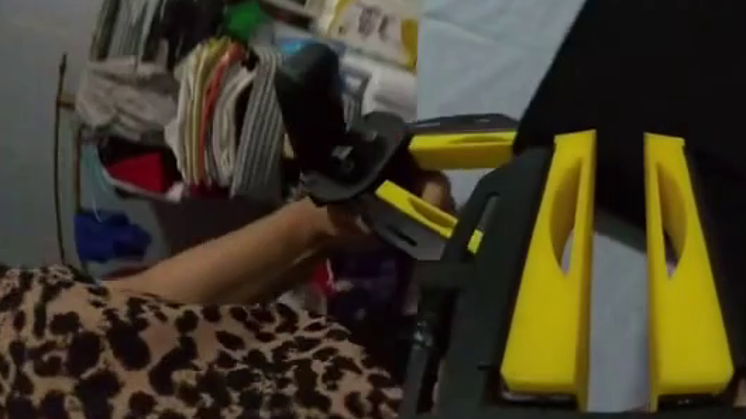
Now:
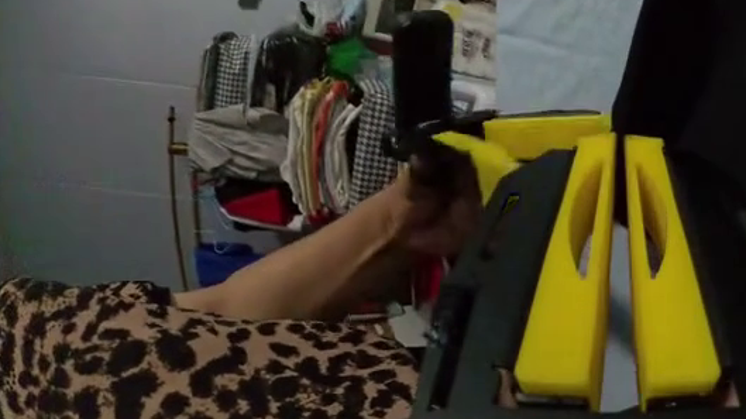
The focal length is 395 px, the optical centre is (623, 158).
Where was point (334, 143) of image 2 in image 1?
[224, 109]
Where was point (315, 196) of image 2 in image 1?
[200, 164]
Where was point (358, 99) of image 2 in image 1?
[253, 65]
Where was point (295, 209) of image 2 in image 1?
[177, 176]
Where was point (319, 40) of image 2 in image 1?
out of view
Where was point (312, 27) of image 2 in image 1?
out of view
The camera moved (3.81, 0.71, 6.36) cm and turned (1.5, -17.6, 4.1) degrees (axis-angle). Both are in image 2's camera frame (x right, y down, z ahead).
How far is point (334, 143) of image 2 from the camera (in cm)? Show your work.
Same point in image 1: (224, 109)
Lens distortion: too large to triangulate
Depth by eye: about 104.0 cm
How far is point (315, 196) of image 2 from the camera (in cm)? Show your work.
Same point in image 1: (200, 164)
Lens distortion: too large to triangulate
Depth by eye: about 107.0 cm
